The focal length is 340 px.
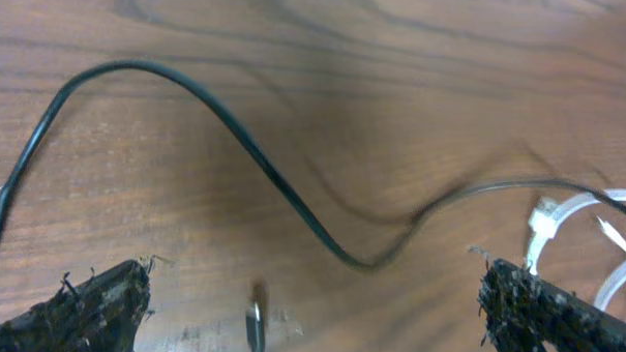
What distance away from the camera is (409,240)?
233mm

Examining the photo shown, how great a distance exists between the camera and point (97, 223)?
0.184 m

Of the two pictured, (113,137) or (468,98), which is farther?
(468,98)

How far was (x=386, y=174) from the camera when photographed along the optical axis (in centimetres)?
23.9

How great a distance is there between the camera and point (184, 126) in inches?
8.22

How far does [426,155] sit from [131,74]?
0.686 feet

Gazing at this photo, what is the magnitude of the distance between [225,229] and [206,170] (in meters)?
0.038

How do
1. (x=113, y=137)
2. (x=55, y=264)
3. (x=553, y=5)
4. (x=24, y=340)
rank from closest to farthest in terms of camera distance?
(x=24, y=340), (x=55, y=264), (x=113, y=137), (x=553, y=5)

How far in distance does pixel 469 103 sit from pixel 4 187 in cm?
31.5

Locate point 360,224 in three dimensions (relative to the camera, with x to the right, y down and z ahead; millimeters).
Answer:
(32, 32, 225)

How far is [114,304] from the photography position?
8.1 cm

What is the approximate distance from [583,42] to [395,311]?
32.7 centimetres

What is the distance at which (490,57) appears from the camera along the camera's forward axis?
29.3cm

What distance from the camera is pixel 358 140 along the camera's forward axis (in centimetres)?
23.9

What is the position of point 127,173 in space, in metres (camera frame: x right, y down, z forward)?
(-0.108, -0.002, 0.194)

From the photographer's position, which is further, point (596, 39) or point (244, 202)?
point (596, 39)

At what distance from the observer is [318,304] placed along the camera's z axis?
0.206 metres

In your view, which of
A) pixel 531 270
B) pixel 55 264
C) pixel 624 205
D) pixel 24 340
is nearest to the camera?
pixel 24 340

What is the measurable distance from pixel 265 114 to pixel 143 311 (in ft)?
0.505

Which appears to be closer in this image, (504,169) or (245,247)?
(245,247)

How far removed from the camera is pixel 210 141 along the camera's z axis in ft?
0.692

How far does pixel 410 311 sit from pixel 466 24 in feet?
0.803

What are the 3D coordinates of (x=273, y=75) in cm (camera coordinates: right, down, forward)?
(-2.7, -7.0, 23.3)
